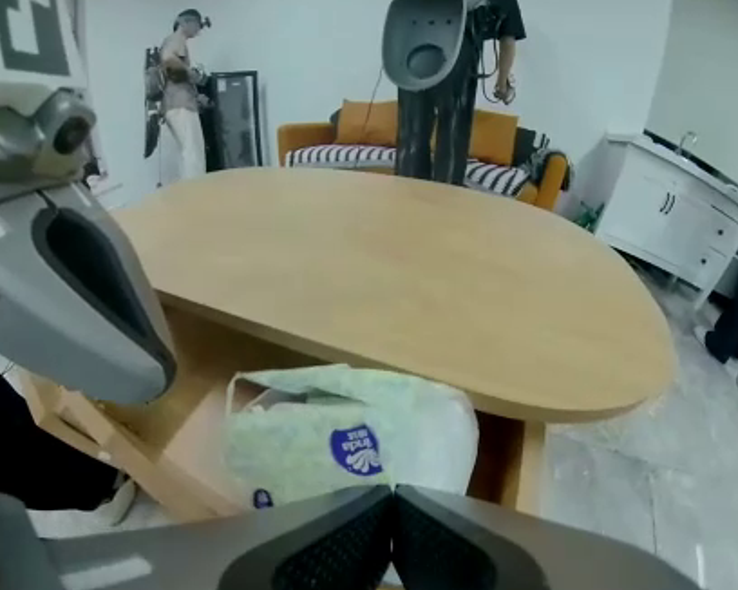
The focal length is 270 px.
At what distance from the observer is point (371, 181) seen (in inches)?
20.51

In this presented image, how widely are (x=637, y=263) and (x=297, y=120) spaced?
116.91 inches

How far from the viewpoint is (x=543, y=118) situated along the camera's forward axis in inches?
61.25

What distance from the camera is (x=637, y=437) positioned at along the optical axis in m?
0.500

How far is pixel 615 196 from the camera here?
1.196 m

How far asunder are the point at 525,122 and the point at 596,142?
19.42 inches

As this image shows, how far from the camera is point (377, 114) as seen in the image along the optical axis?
185.3 cm

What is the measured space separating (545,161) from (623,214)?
580 millimetres

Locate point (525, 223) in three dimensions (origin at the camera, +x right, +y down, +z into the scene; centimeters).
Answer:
(22.5, -11.2, 37.0)

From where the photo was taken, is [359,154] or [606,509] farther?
[359,154]

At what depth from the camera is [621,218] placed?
1227mm

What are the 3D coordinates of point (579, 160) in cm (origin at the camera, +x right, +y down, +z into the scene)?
(139.3, -99.6, 154.8)

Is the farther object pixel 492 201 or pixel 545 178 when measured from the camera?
pixel 545 178

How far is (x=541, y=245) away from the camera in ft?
1.001

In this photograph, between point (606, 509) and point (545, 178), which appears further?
point (545, 178)

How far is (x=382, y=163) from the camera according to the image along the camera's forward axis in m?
1.541

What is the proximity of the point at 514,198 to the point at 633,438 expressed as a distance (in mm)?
1194

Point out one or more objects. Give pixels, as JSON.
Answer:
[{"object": "dark standing machine", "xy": [444, 55]}]
